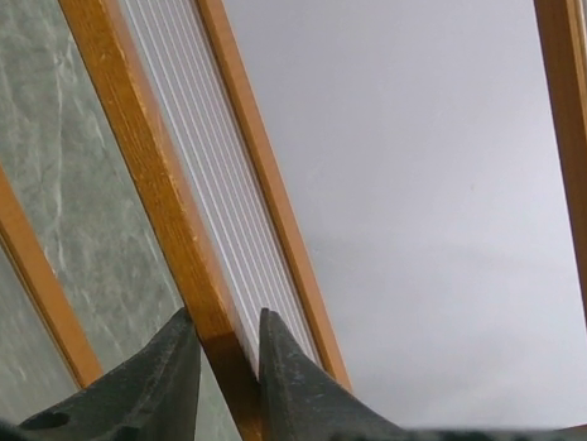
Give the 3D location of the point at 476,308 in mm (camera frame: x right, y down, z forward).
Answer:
(175, 85, 531)

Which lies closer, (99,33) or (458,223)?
(99,33)

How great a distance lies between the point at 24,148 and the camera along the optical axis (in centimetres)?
33.8

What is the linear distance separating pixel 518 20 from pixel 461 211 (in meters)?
0.166

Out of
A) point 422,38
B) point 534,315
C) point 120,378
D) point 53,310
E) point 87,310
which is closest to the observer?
point 120,378

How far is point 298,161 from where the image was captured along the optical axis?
20.32 inches

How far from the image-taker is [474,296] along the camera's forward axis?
529mm

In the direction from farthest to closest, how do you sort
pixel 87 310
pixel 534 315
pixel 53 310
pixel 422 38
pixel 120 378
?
pixel 534 315 > pixel 422 38 > pixel 87 310 > pixel 53 310 > pixel 120 378

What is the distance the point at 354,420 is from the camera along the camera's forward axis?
78 millimetres

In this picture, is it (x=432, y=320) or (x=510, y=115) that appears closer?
(x=510, y=115)

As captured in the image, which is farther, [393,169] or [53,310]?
[393,169]

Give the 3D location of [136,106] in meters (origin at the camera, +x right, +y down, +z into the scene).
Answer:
(-0.030, -0.022, 0.104)

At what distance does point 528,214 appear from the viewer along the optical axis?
0.510 metres

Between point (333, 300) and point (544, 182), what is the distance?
21.8cm

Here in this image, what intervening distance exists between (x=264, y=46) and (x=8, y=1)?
0.213 meters

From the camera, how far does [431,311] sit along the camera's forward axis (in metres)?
0.535

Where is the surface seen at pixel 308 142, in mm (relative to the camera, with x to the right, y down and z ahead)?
(13, -72, 512)

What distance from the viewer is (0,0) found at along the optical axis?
1.187 ft

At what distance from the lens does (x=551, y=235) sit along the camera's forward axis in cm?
51.2

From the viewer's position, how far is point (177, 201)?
0.112 meters

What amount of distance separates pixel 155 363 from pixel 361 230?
436 millimetres

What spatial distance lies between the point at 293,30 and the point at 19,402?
375 millimetres

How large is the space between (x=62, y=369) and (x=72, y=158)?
16.0cm
